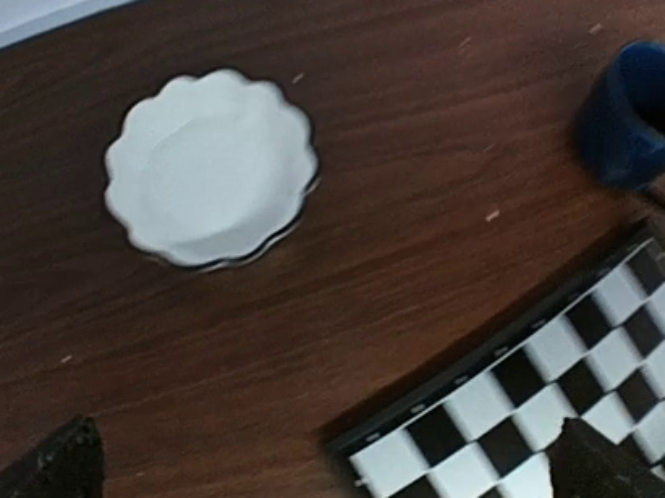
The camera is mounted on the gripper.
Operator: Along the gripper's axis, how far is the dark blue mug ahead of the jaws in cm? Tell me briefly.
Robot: Close to 30.3 centimetres.
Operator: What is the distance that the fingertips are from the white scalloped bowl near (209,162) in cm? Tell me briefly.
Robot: 30.4 centimetres away.
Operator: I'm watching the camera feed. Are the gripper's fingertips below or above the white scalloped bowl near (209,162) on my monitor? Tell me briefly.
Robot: The gripper's fingertips appear below the white scalloped bowl near (209,162) in the camera image.
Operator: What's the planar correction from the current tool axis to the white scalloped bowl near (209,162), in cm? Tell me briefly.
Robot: Shift 8.5 centimetres left and 6.2 centimetres down.
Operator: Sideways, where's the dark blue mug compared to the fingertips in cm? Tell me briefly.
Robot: Just about 24.9 centimetres right.
